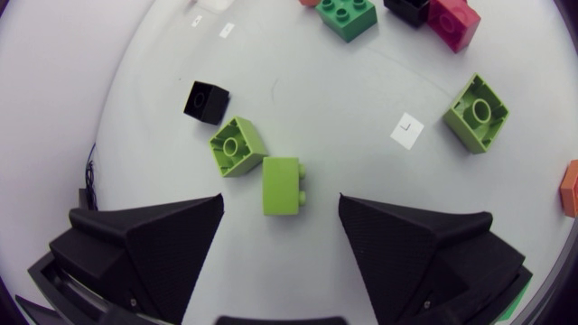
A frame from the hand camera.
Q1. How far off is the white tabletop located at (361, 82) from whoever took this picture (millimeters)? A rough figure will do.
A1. 122 mm.

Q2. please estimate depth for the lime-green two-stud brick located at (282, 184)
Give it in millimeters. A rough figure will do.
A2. 107 mm.

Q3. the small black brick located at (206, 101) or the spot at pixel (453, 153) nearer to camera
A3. The spot at pixel (453, 153).

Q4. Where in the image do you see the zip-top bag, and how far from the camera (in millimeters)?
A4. No zip-top bag in view.

